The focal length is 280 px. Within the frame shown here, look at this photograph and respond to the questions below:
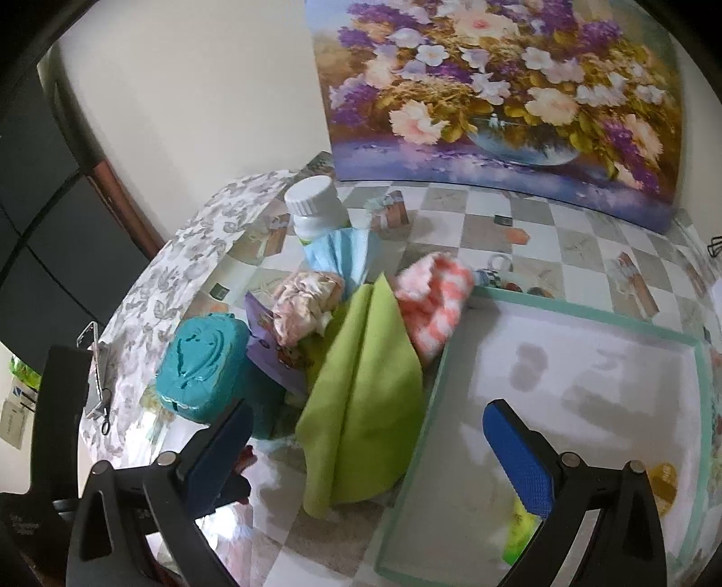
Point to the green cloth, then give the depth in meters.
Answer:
(365, 406), 0.171 meters

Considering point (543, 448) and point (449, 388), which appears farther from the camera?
point (449, 388)

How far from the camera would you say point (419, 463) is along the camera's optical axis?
179mm

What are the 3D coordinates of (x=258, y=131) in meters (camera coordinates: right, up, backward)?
(-0.246, 0.431, -0.501)

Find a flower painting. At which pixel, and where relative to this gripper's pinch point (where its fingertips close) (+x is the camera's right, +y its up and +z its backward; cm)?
(496, 99), offset (17.6, 33.1, -12.7)

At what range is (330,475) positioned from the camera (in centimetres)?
15.6

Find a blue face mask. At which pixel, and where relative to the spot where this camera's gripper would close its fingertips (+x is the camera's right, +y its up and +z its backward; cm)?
(339,257), offset (-2.5, 9.2, -11.9)

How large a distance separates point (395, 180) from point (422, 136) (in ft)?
0.295

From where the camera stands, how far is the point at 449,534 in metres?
0.143

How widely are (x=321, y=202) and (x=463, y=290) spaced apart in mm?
148

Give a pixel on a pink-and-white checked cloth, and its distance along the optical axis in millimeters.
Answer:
(432, 302), 206 millimeters

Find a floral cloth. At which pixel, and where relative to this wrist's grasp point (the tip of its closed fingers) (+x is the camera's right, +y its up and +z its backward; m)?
(307,302), offset (-0.042, 0.047, -0.064)

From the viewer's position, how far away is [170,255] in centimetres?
46.8

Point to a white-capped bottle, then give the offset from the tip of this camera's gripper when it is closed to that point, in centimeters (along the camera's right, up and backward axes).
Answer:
(315, 208), offset (-4.7, 13.8, -11.0)

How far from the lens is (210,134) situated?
1.755 ft

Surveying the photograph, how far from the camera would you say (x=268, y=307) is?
306mm

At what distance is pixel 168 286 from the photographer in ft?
1.304

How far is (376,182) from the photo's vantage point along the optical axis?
42.0cm

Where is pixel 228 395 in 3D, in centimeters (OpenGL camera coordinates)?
(-8.9, -5.1, -16.1)

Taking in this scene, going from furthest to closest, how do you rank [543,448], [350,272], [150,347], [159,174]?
[159,174]
[150,347]
[350,272]
[543,448]

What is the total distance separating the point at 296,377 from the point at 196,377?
7.2 cm

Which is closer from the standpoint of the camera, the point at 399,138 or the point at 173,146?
the point at 399,138

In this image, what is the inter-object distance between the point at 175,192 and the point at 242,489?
106.9cm
